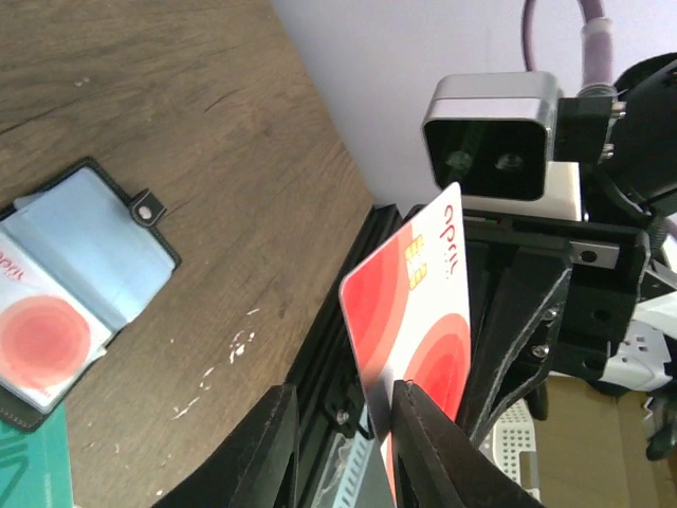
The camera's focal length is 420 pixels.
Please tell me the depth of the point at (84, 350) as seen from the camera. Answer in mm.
262 millimetres
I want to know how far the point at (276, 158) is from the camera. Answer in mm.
493 millimetres
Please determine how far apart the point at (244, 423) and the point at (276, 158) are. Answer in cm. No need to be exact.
45 centimetres
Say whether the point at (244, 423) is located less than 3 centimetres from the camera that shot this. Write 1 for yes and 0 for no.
0
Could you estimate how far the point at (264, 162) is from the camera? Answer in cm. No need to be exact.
47 centimetres
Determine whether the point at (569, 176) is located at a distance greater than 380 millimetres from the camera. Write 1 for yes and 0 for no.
0
